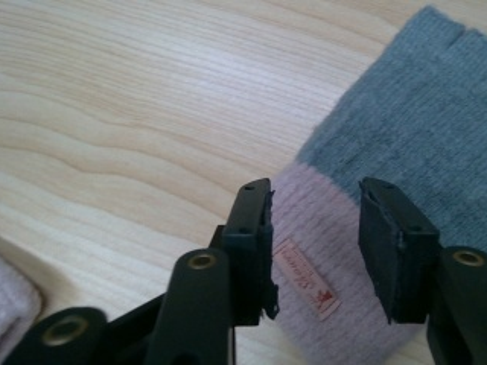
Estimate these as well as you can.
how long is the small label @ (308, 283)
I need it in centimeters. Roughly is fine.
3 cm
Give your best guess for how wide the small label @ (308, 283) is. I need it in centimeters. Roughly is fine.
1 cm
